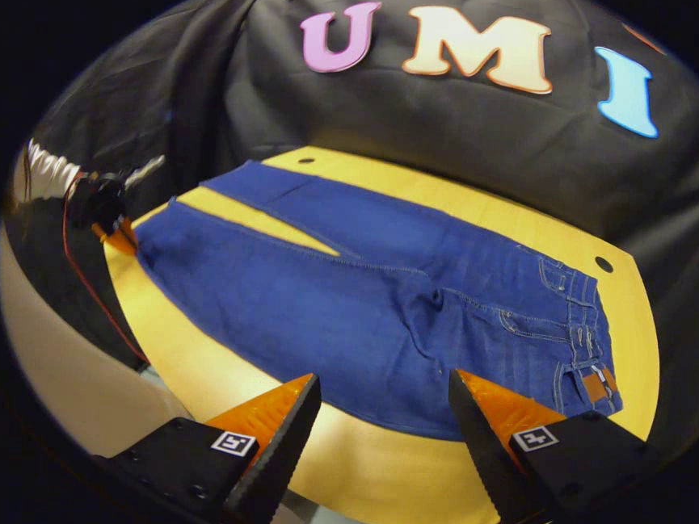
At which pixel can you see the waist, and how far away, in cm?
Answer: (587, 348), 22.5cm
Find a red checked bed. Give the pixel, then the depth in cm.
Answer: can't see any red checked bed
distance from camera to the surface at (465, 220), in cm? Leave out the unit.
Answer: 48.2
